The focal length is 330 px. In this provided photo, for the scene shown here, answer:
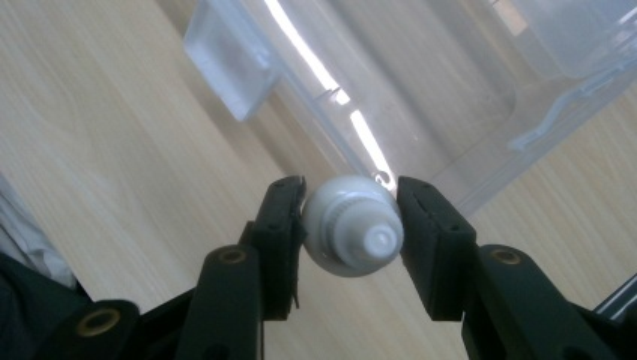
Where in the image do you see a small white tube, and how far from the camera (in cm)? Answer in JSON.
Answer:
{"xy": [353, 233], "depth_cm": 7.7}

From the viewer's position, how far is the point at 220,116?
0.270 meters

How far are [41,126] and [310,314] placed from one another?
0.264 meters

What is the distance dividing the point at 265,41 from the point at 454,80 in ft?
0.611

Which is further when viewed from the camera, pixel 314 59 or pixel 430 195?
pixel 314 59

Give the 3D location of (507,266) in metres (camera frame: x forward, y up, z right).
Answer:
(0.065, -0.017, 0.038)

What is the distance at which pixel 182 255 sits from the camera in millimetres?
261

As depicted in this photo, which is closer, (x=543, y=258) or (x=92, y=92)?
(x=92, y=92)

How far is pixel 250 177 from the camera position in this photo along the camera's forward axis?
0.881ft

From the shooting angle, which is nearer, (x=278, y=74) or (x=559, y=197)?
(x=278, y=74)

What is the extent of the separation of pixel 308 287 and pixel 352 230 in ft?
0.674

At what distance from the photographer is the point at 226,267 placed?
65 mm

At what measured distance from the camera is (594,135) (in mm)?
300

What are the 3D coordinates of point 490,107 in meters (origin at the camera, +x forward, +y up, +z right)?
(0.289, 0.065, 0.154)

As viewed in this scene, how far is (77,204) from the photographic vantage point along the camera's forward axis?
0.257m

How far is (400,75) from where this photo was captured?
0.932 feet

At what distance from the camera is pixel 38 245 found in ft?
1.051

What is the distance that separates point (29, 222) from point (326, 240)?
363 millimetres
